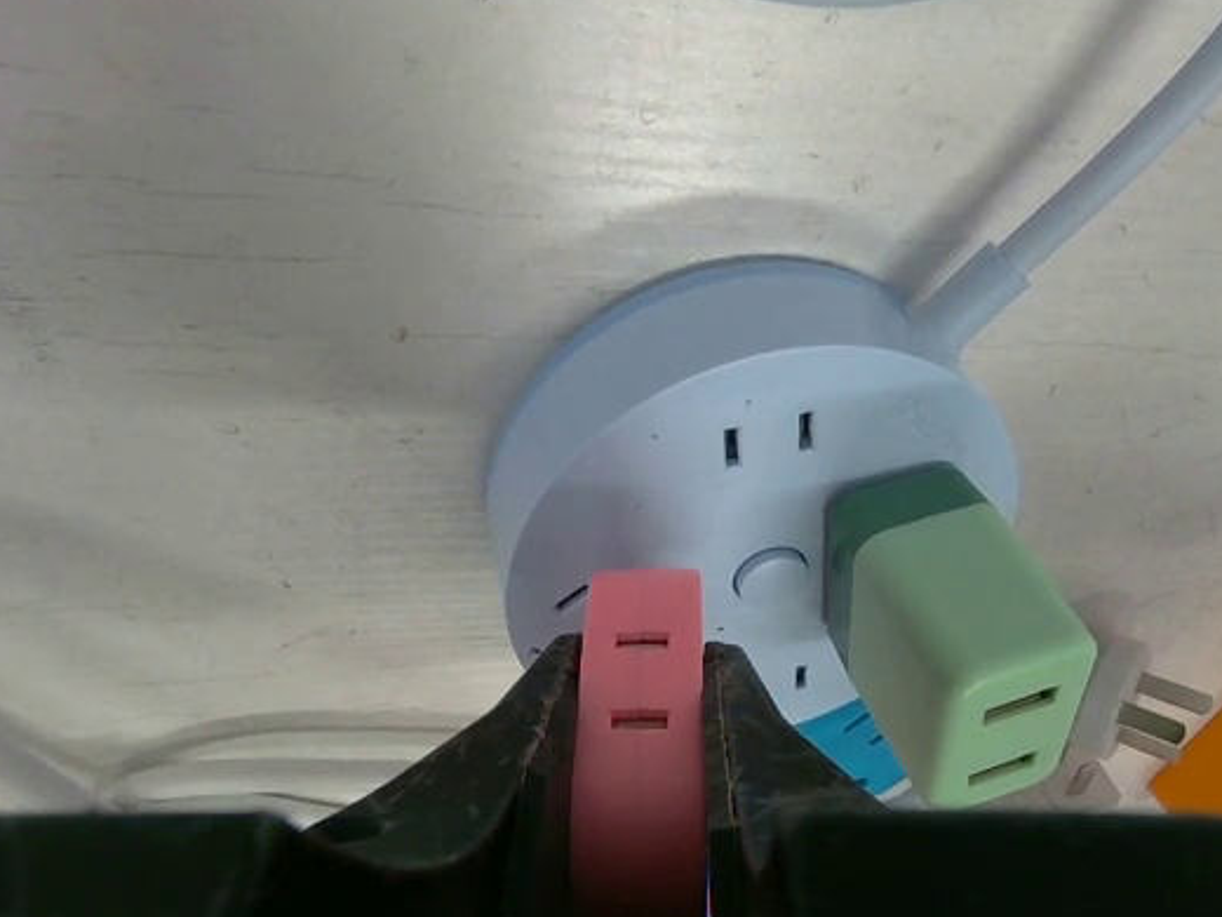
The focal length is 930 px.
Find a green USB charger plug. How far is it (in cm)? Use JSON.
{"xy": [969, 657], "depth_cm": 13.6}
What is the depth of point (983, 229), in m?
0.169
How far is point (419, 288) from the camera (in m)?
0.150
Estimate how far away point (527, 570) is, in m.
0.158
